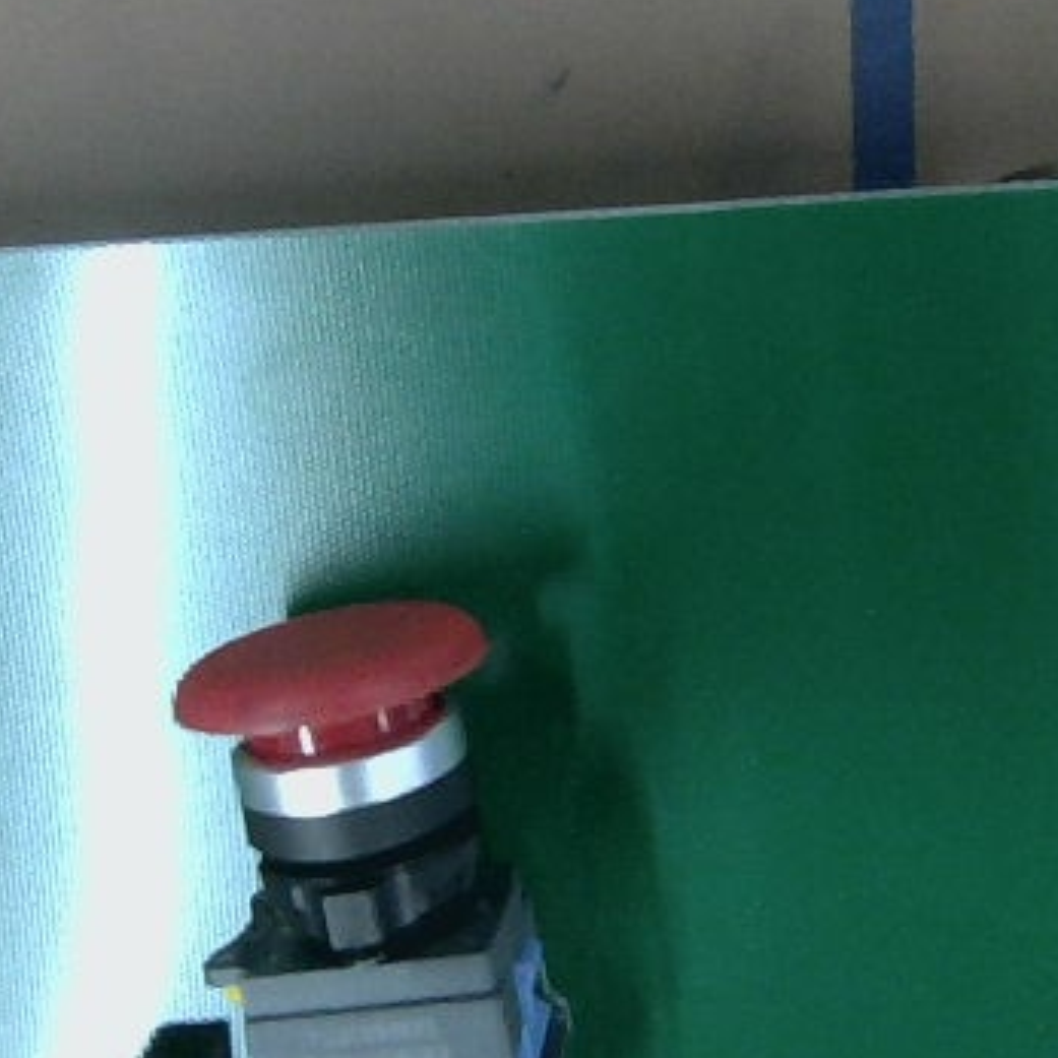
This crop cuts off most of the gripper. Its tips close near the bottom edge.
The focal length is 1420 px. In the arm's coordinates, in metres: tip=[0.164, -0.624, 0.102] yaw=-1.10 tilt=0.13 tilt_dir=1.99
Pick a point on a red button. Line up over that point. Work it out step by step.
Red button: at (318, 687)
Where the gripper would land: (671, 924)
Error right in the picture ≈ -0.038 m
Error up in the picture ≈ 0.041 m
Picture right, in the arm's axes = (cos(yaw), sin(yaw)) = (cos(-1.10), sin(-1.10)) = (0.454, -0.891)
Picture up, in the arm's axes = (-sin(yaw), cos(yaw)) = (0.891, 0.454)
Move = error right × picture right + error up × picture up = -0.038 × (0.454, -0.891) + 0.041 × (0.891, 0.454) = (0.019, 0.052) m
Goal = tip + move = (0.164, -0.624) + (0.019, 0.052) = (0.183, -0.572) m
Length of the move = √(0.019² + 0.052²) = 0.055 m
Already lined up (within 0.02 m)? 0.055 ≥ 0.02, so no
